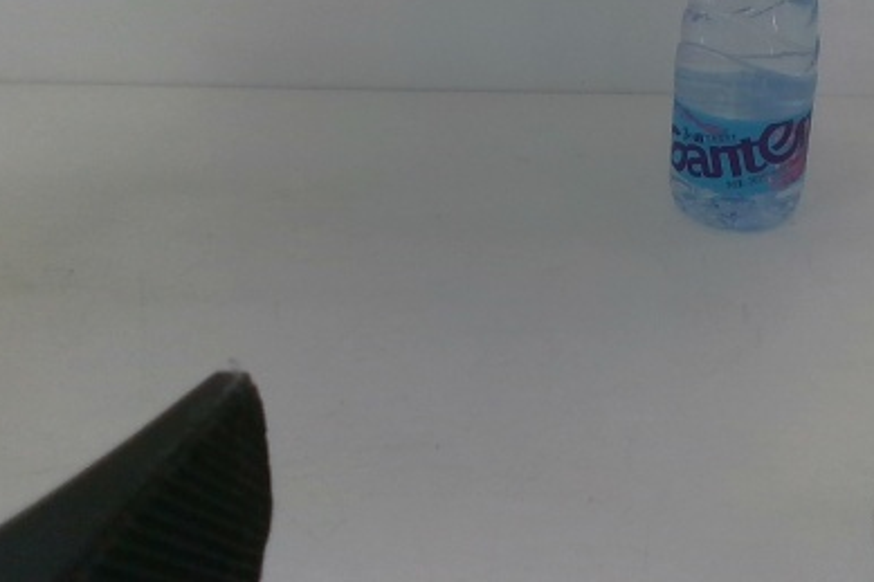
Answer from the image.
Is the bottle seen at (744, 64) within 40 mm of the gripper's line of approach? Nope
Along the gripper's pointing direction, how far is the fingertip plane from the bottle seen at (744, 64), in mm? 335 mm
